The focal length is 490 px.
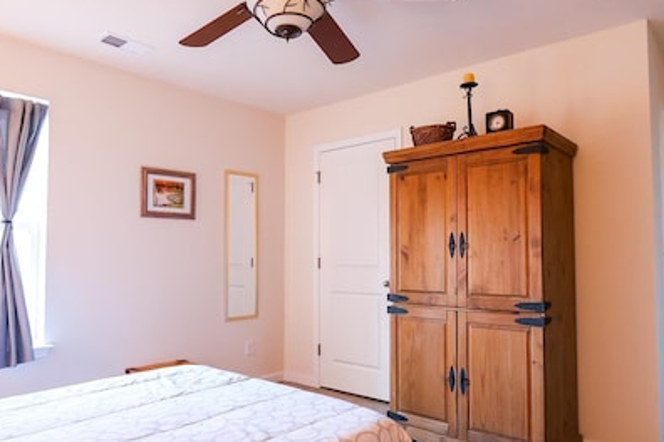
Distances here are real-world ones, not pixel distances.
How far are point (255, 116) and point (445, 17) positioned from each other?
7.15ft

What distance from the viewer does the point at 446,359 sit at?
281 centimetres

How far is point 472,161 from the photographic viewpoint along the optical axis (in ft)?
9.15

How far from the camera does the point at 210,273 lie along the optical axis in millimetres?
4024

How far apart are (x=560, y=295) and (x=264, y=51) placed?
2364mm

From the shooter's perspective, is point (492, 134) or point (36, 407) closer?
point (36, 407)

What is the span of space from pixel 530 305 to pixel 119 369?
9.07ft

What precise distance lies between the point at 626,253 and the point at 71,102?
362 centimetres

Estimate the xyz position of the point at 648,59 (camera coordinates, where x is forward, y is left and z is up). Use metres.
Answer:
(2.72, -1.80, 0.91)

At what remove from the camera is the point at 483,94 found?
3376 mm

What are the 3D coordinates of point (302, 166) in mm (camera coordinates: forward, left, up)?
(4570, 264, 500)

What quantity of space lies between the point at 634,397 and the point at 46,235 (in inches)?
145

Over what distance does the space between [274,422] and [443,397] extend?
1487 mm

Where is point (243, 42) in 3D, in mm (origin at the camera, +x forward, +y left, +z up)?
(3094, 540, 1104)

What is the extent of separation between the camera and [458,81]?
3.51 m

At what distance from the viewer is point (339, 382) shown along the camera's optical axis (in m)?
4.13

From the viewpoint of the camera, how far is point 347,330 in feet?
13.5

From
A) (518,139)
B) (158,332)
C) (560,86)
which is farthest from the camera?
(158,332)

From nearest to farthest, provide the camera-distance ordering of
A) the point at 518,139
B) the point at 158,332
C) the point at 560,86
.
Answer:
the point at 518,139 < the point at 560,86 < the point at 158,332

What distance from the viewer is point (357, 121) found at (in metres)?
4.15

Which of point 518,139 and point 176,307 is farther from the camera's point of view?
point 176,307

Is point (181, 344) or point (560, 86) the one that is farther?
point (181, 344)

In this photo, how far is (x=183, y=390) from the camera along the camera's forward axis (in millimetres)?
2080
